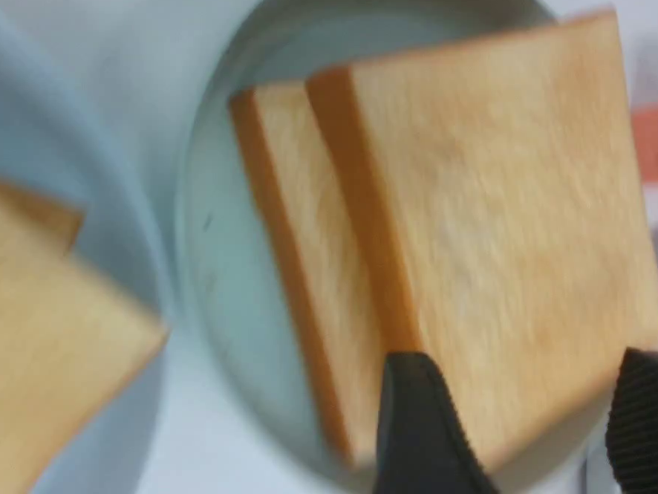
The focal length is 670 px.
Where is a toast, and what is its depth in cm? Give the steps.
Position in the image: (474, 127)
Opposite edges: (459, 43), (537, 436)
Size in pixels = sqrt((537 - 459)^2 + (436 - 43)^2) = 401 px
True size: about 11.4 cm
Depth = focal length * true size / size in pixels = 670 * 11.4 / 401 = 19.0 cm
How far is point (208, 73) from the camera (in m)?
0.194
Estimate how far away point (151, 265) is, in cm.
16.9
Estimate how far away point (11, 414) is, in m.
0.137
